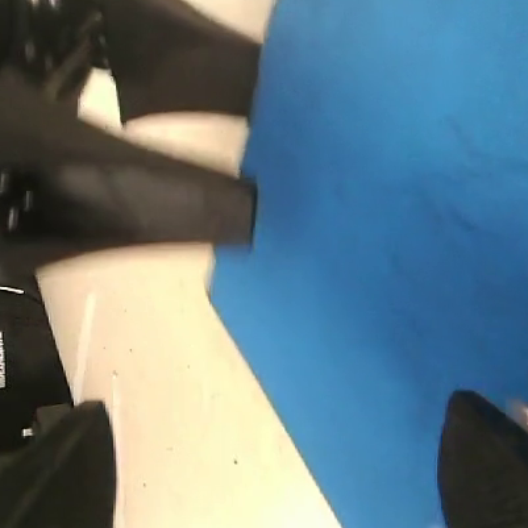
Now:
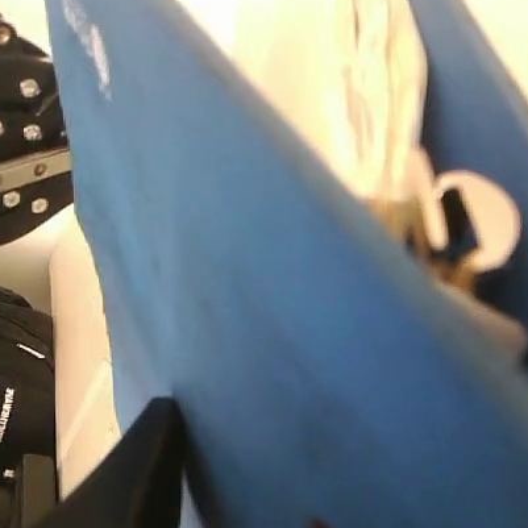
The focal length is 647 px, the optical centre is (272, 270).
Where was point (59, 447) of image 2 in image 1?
[72, 386]
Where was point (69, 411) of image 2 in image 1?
[67, 346]
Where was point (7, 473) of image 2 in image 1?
[25, 432]
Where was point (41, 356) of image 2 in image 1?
[21, 291]
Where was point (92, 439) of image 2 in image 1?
[98, 377]
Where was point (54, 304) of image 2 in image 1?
hidden
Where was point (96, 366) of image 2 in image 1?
[79, 297]
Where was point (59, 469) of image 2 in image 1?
hidden
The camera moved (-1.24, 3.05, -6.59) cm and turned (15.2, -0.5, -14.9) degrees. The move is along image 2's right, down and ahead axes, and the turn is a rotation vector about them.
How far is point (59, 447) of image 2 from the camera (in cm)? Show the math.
In image 1: (72, 386)
Lens distortion: small
Without the rotation = (72, 386) rotated by (-15.2, 0.5, 14.9) degrees = (15, 512)
Parallax in y = 512 - 447 = 65 px
Pixels from centre = 512 - 270 = 242 px
Depth = (focal length · move down - pixels from centre · move ahead) / parallax = (647 · 3.05 - 242 · (-6.59)) / 65 = (1973.35 - (-1594.78)) / 65 = 3568.13 / 65 = 54.9 cm
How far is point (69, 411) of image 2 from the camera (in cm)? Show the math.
In image 1: (67, 346)
Lens distortion: small
Without the rotation = (67, 346) rotated by (-15.2, 0.5, 14.9) degrees = (25, 468)
Parallax in y = 468 - 411 = 57 px
Pixels from centre = 468 - 270 = 198 px
Depth = (focal length · move down - pixels from centre · move ahead) / parallax = (647 · 3.05 - 198 · (-6.59)) / 57 = (1973.35 - (-1304.82)) / 57 = 3278.17 / 57 = 57.5 cm
